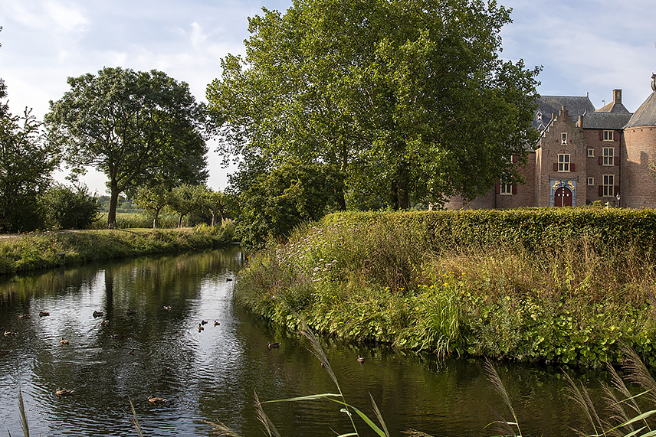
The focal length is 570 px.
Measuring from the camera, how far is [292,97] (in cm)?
2375

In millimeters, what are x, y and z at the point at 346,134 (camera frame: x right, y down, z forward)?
(706, -3255, 21661)

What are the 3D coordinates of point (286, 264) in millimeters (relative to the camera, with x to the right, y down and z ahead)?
(-1098, 1200, 15483)

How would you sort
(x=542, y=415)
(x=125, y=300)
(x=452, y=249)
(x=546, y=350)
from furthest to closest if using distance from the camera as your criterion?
(x=125, y=300)
(x=452, y=249)
(x=546, y=350)
(x=542, y=415)

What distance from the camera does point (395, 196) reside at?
920 inches

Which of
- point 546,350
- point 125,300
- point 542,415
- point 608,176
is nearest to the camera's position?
point 542,415

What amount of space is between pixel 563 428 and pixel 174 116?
36.3 m

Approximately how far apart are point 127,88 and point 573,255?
3317 cm

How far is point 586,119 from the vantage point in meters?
48.6

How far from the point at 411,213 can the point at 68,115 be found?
3061 cm

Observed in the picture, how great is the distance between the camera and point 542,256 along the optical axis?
11.8 meters

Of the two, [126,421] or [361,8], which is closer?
[126,421]

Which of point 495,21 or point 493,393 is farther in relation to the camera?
point 495,21

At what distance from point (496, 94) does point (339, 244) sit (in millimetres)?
12252

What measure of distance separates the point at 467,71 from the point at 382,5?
4.44 meters

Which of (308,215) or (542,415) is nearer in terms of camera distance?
(542,415)

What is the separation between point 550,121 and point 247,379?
45508 millimetres

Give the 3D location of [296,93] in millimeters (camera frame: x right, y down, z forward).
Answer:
(-1313, -5232, 23496)

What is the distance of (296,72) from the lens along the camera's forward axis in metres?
22.6

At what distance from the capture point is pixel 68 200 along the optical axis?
3616cm

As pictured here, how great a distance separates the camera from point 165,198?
45.7m

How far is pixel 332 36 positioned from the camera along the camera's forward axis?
2190 centimetres

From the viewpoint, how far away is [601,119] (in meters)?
48.6
